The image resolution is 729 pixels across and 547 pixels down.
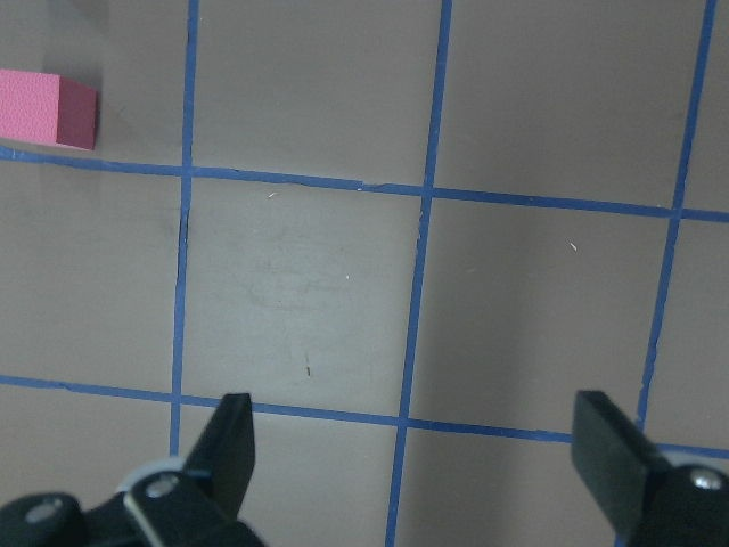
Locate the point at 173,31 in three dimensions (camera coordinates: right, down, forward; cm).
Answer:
(-19.2, -23.1, 51.0)

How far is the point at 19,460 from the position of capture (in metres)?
0.580

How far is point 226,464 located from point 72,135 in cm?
48.1

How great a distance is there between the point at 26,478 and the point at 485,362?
1.689 feet

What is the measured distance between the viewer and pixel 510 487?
0.558 m

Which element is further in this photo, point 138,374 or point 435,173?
point 138,374

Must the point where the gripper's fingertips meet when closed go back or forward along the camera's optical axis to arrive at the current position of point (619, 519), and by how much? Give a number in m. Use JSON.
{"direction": "back", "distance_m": 0.043}

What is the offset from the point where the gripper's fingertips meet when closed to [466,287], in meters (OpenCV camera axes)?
(0.081, -0.023, 0.372)

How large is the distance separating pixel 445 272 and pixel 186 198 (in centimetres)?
26.9

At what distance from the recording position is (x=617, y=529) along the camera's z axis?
11.8 cm

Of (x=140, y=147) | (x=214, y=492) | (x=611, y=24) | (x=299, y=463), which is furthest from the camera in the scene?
(x=299, y=463)

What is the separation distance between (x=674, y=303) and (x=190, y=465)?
53.2 cm

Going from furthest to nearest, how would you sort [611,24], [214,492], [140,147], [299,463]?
[299,463]
[140,147]
[611,24]
[214,492]

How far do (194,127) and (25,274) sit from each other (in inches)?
9.30

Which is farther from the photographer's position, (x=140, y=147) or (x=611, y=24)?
(x=140, y=147)

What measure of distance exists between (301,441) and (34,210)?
362mm

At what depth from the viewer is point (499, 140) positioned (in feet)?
1.675

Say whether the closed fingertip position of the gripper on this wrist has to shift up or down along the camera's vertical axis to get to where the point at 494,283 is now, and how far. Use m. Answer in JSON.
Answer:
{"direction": "up", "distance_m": 0.027}

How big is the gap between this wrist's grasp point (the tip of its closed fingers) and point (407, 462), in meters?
0.432

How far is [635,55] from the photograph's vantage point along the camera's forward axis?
49.3 cm

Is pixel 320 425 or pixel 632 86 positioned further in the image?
pixel 320 425

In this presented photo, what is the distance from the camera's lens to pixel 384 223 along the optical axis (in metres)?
0.526

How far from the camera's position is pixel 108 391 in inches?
22.22

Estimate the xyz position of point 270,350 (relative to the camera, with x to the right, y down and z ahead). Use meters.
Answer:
(-0.107, 0.081, 0.550)

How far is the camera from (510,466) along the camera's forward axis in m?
0.555

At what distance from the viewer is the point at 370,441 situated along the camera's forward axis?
558 mm

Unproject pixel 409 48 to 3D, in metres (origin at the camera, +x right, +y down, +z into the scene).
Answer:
(0.033, -0.211, 0.503)
